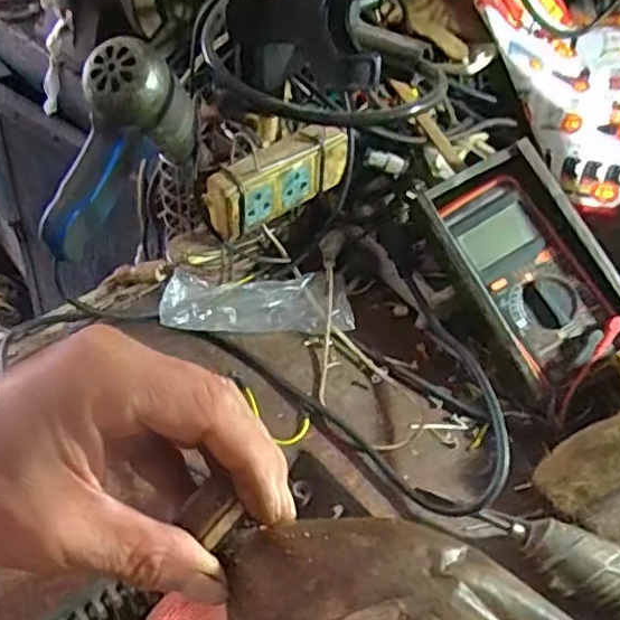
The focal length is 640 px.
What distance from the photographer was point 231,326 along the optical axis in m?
0.60

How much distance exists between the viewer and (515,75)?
2.323 feet

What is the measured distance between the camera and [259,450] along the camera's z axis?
218 millimetres

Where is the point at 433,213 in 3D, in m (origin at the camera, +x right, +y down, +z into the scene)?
(0.102, -0.084, 0.592)

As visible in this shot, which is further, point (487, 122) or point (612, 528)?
point (487, 122)

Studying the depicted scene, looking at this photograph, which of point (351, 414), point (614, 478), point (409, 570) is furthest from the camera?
point (351, 414)

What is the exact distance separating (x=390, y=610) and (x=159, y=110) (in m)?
0.34

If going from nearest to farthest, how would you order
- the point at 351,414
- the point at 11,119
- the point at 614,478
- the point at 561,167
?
the point at 614,478, the point at 351,414, the point at 561,167, the point at 11,119

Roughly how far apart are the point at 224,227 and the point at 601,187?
1.233ft

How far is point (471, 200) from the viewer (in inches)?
23.57

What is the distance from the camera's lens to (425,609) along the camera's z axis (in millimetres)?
265

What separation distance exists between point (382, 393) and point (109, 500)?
39.6 cm

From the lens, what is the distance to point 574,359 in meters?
0.57

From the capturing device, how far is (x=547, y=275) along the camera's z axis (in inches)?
23.14

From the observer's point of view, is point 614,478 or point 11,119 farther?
point 11,119

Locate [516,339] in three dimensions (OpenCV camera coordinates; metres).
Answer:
(0.167, 0.026, 0.578)

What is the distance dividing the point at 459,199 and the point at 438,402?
0.18m

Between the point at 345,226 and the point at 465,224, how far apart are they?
0.12 metres

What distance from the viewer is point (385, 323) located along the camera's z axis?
25.24 inches

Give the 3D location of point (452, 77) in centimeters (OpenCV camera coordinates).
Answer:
(14.2, -24.2, 71.7)

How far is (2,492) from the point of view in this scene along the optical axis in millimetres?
198

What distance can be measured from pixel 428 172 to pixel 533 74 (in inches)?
5.76

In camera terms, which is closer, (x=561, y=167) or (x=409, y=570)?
(x=409, y=570)
